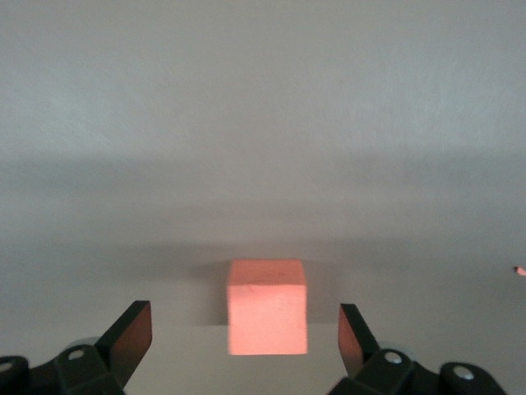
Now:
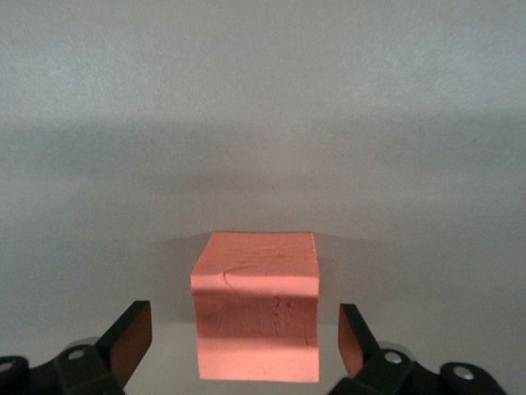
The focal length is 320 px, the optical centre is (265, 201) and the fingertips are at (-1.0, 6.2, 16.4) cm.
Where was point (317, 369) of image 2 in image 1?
[306, 344]
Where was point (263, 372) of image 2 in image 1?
[271, 348]
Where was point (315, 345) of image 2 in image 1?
[304, 328]
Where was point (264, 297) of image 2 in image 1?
[273, 298]
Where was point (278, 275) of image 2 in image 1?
[281, 284]
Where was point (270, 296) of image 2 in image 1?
[277, 297]
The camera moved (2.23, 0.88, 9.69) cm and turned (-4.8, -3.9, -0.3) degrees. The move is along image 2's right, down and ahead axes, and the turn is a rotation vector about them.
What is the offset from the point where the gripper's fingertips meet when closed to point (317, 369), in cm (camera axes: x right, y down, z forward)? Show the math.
Same point in image 1: (306, 344)
Lens distortion: small
With the camera's turn undone = (306, 344) rotated by (4.8, 3.9, 0.3) degrees = (326, 315)
Parallax in y = 315 - 369 = -54 px
Pixels from centre = 315 - 201 = 114 px
Depth = (focal length × move down - pixels from centre × move ahead) / parallax = (320 × 0.88 - 114 × 9.69) / (-54) = (281.6 - 1104.66) / (-54) = -823.06 / (-54) = 15.2 cm
Right of the camera = (x - centre x) × depth / focal length = (317 - 265) × 15.2 / 320 = 2.5 cm
Down from the camera = (y - centre y) × depth / focal length = (369 - 201) × 15.2 / 320 = 8.0 cm
Offset = (right, down, depth) - fingertips = (2.5, 8.0, 15.2) - (-1.0, 6.2, 16.4) = (3.5, 1.8, -1.2) cm
Would closing now pinch that exact spot? maybe
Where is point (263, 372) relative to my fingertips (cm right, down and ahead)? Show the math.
Same point in image 1: (271, 348)
Lens distortion: small
With the camera's turn undone = (271, 348) rotated by (4.8, 3.9, 0.3) degrees = (292, 317)
Parallax in y = 317 - 372 = -55 px
Pixels from centre = 317 - 201 = 116 px
Depth = (focal length × move down - pixels from centre × move ahead) / parallax = (320 × 0.88 - 116 × 9.69) / (-55) = (281.6 - 1124.04) / (-55) = -842.44 / (-55) = 15.3 cm
Right of the camera = (x - centre x) × depth / focal length = (263 - 265) × 15.3 / 320 = -0.1 cm
Down from the camera = (y - centre y) × depth / focal length = (372 - 201) × 15.3 / 320 = 8.2 cm
Offset = (right, down, depth) - fingertips = (-0.1, 8.2, 15.3) - (-1.0, 6.2, 16.4) = (0.9, 2.0, -1.1) cm
Would closing now pinch that exact spot? no
